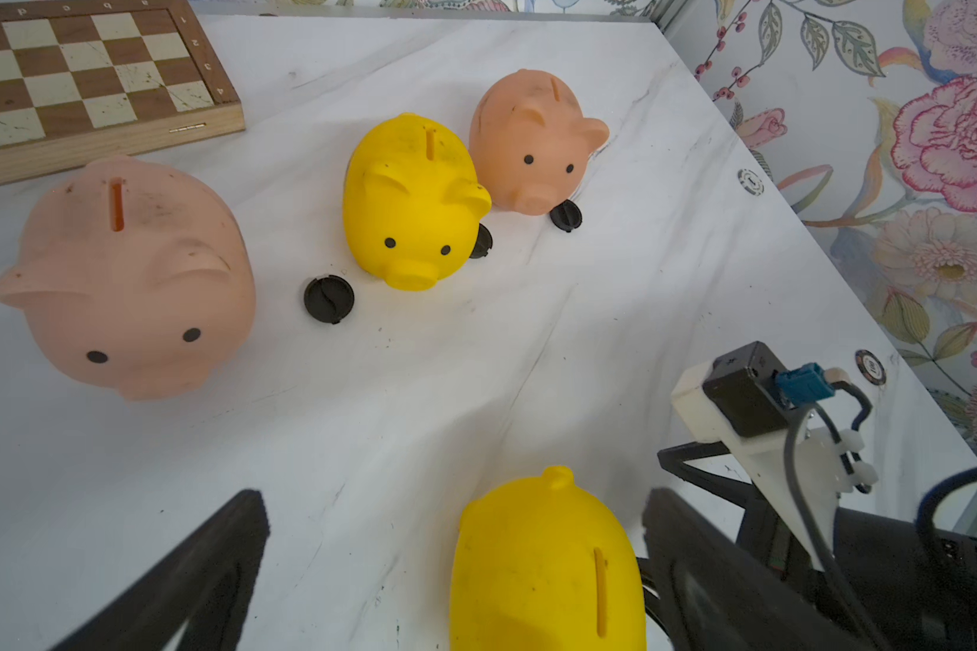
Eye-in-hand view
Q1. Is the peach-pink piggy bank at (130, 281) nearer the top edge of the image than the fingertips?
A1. yes

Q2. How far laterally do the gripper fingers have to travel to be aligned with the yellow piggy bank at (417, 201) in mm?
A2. left: 24

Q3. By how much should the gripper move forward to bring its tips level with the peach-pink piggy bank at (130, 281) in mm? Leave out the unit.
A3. 93

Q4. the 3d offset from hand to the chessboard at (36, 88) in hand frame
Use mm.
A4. left: 282, then up: 81, then forward: 231

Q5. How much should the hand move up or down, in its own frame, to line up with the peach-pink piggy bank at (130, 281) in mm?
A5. up: 13

